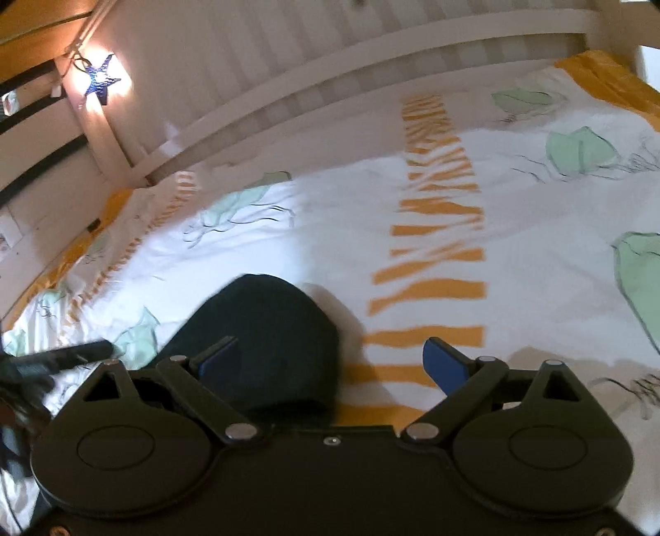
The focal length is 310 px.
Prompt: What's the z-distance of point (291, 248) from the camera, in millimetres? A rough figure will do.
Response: 360 mm

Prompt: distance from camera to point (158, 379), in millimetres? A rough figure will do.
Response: 75 mm

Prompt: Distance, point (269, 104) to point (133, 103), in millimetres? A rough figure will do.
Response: 663 mm

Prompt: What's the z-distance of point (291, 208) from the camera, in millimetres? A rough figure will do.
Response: 456 mm

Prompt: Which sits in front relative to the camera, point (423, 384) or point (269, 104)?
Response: point (423, 384)

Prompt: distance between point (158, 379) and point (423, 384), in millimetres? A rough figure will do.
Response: 152 mm

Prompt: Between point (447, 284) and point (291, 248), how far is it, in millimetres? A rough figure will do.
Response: 198 mm

